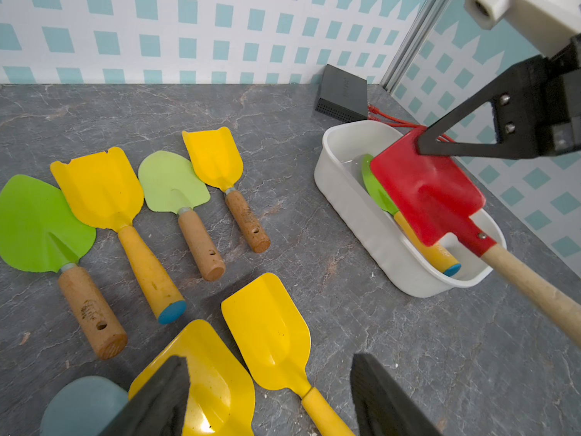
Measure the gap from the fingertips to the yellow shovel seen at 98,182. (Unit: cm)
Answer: Roughly 27.7 cm.
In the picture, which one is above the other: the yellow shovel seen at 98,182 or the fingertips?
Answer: The yellow shovel seen at 98,182.
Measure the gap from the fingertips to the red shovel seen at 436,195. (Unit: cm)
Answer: Roughly 22.8 cm.
